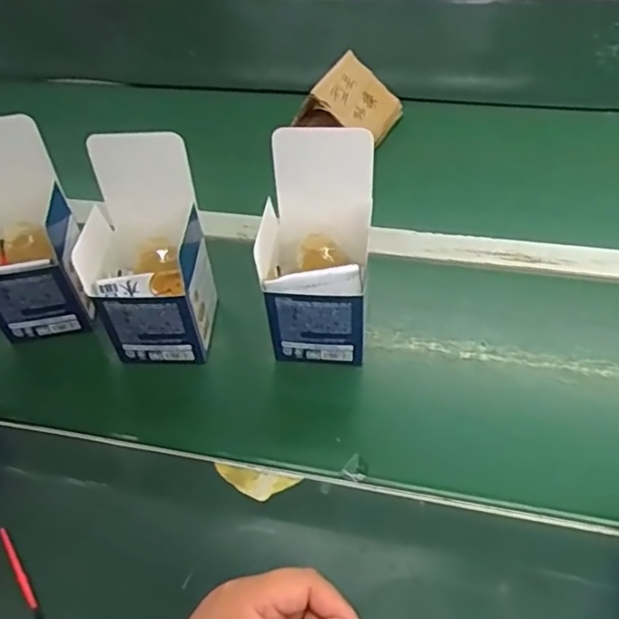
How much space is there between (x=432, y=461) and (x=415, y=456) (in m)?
0.016

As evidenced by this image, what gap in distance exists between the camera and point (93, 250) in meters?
0.498

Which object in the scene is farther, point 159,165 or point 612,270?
point 612,270

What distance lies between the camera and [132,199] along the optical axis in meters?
0.517

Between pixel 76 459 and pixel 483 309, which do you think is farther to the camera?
pixel 483 309

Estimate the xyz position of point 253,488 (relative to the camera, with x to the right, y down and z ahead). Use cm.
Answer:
(-4.3, 13.9, 47.0)

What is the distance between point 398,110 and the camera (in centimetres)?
79.2

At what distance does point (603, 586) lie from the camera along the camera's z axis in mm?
411

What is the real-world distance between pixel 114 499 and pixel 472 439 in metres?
0.311

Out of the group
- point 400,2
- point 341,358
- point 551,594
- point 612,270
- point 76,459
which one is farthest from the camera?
point 400,2

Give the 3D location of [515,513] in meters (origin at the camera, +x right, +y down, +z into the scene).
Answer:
(0.153, 0.151, 0.453)

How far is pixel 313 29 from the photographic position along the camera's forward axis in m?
1.017

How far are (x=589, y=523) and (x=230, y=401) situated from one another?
12.42 inches

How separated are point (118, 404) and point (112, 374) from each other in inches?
1.28

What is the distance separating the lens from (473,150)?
31.79 inches

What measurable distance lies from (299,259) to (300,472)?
6.96 inches

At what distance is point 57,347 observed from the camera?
23.00 inches

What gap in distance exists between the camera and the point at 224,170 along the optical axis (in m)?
1.029

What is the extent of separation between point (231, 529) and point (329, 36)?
2.760 feet

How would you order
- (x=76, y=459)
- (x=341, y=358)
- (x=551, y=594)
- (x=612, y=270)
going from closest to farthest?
(x=551, y=594), (x=76, y=459), (x=341, y=358), (x=612, y=270)

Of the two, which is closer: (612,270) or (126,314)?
(126,314)

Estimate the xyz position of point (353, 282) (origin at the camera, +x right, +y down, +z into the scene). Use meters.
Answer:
(0.035, -0.021, 0.490)

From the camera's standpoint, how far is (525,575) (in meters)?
0.418
